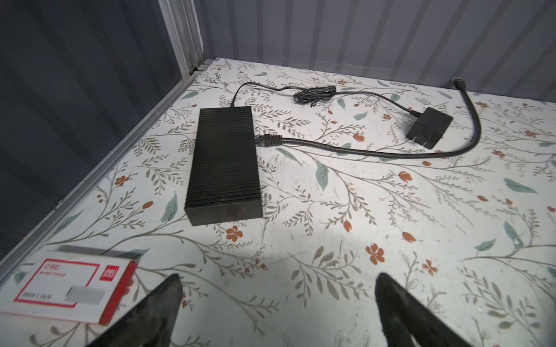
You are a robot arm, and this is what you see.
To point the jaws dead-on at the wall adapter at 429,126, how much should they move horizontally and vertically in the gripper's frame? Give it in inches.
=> The alignment correction needed for the wall adapter at 429,126 in the gripper's own frame is 8 inches right and 1 inch up.
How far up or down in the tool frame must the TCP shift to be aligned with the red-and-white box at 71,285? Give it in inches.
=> For the arm to point straight at the red-and-white box at 71,285, its up/down shift in the gripper frame is 2 inches down.
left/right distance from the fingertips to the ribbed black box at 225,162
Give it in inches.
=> The off-center distance of the ribbed black box at 225,162 from the gripper centerline is 2 inches left.
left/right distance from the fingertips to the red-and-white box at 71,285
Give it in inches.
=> The off-center distance of the red-and-white box at 71,285 from the gripper centerline is 6 inches left.
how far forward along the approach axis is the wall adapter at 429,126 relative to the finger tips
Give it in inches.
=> Along the tool axis, the wall adapter at 429,126 sits beyond the tool tip by 7 inches.
